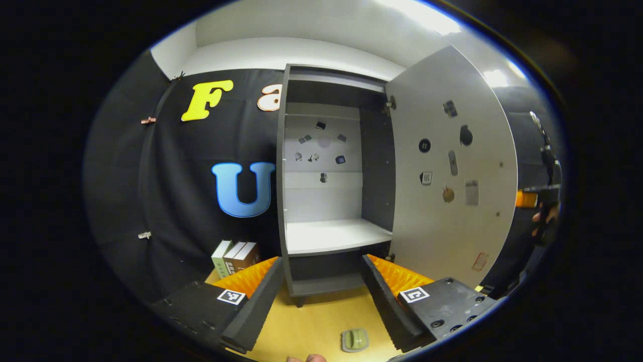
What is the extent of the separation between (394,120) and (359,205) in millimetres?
482

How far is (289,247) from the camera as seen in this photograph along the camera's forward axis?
1.349ft

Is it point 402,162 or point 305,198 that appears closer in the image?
point 402,162

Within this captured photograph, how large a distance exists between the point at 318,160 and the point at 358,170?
0.688 feet

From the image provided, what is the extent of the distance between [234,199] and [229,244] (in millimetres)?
286

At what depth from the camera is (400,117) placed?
0.425 metres

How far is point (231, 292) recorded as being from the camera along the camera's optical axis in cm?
6.7

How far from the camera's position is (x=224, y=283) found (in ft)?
0.268

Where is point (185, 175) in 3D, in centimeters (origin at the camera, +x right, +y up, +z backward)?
(-70.5, 5.1, -62.8)

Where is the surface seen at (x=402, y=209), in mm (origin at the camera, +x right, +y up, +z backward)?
(247, -85, -432)

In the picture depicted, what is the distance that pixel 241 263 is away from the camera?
412 mm

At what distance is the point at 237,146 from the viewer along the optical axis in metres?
0.730

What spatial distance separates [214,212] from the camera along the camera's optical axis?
2.266 feet

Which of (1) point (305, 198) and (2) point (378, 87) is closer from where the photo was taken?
(2) point (378, 87)

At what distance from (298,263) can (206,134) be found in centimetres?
85.3

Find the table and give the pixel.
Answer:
(312, 322)

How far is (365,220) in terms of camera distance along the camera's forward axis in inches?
27.16
